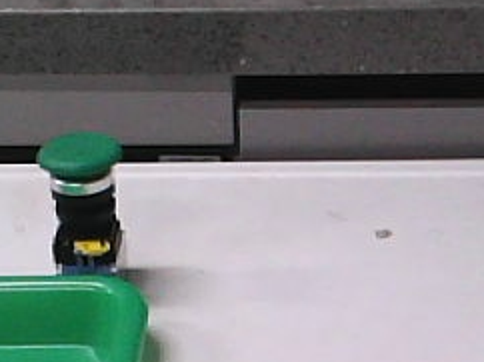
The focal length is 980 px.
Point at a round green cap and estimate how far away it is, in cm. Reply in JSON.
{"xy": [83, 155], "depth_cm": 43.9}
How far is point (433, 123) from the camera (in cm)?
59.9
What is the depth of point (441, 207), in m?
0.546
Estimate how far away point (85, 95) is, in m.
0.601
